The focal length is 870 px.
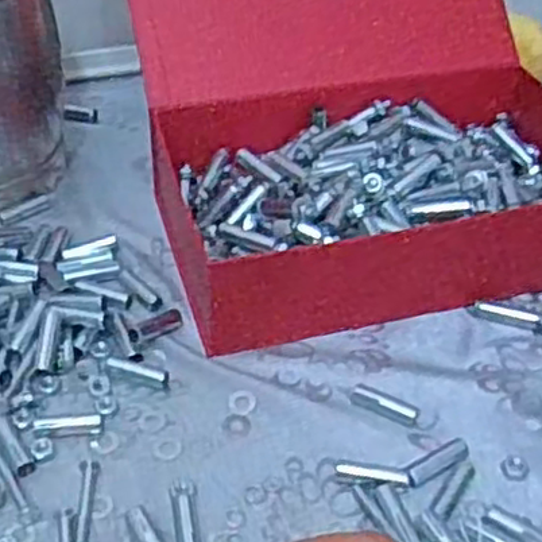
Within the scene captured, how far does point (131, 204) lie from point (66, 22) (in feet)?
0.801

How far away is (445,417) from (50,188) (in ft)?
1.143

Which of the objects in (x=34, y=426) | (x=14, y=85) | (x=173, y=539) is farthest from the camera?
(x=14, y=85)

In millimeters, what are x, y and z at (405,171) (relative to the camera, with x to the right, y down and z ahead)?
(93, -68, 602)

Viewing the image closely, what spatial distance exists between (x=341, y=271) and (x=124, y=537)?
21.2 cm

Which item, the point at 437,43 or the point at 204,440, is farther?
the point at 437,43

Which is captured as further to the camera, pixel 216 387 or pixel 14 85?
pixel 14 85

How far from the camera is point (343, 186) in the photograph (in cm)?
58.6

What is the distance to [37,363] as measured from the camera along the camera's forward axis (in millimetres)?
522

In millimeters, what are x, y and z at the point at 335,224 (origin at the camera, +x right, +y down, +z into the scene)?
(41, -30, 556)

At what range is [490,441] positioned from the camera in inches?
19.62

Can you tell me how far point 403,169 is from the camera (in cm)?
60.5

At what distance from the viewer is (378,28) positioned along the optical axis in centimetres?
68.6

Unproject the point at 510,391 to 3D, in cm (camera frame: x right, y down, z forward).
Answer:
(14.3, 7.2, 52.4)

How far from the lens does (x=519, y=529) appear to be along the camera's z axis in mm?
450

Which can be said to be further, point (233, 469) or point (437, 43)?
point (437, 43)

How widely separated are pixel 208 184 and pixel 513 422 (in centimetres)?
27.2

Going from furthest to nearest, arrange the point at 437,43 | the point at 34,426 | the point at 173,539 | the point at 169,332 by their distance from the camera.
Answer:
1. the point at 437,43
2. the point at 169,332
3. the point at 34,426
4. the point at 173,539

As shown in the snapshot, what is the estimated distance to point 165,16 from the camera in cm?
63.6

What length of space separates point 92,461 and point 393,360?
0.193 meters

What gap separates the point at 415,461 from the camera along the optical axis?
19.08 inches

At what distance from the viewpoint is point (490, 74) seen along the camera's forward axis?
68.4 cm
